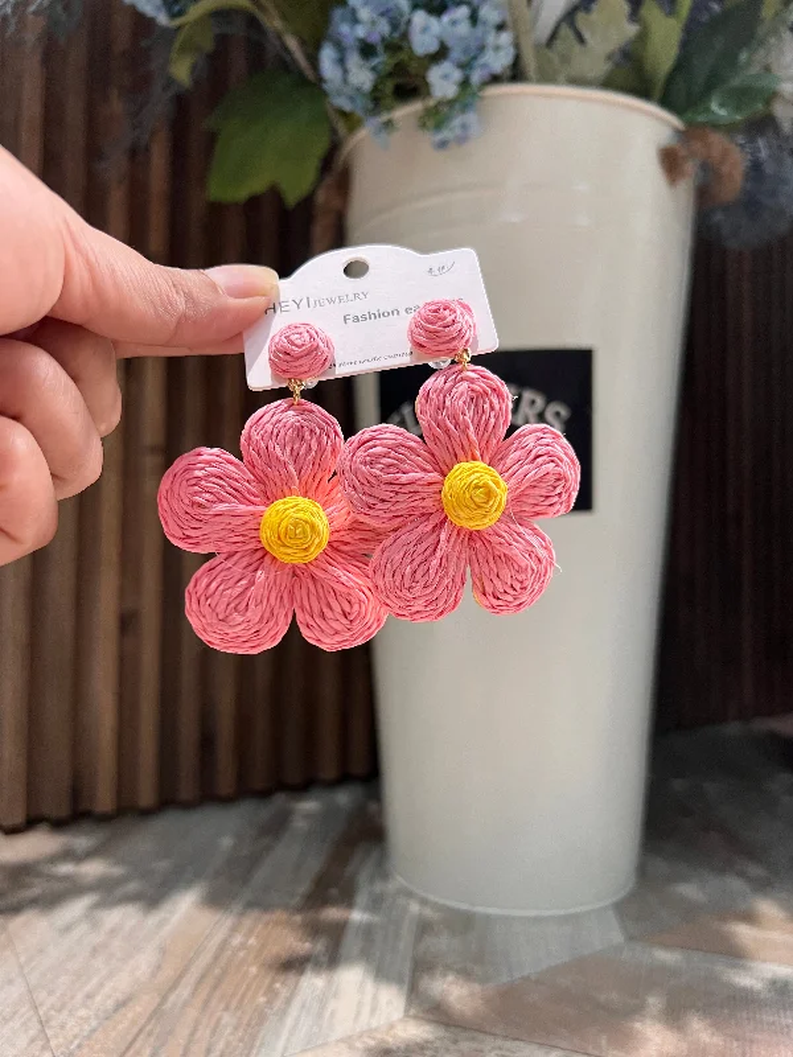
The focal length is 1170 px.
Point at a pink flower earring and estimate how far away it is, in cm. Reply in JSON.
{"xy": [274, 522], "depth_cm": 29.0}
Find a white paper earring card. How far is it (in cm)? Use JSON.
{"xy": [369, 307], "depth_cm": 30.8}
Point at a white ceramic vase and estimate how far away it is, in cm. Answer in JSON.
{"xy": [586, 648], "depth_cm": 50.4}
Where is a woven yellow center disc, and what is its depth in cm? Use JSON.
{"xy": [473, 496], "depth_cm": 28.1}
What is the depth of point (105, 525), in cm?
60.5
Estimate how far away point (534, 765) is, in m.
0.506
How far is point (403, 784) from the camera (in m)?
0.540
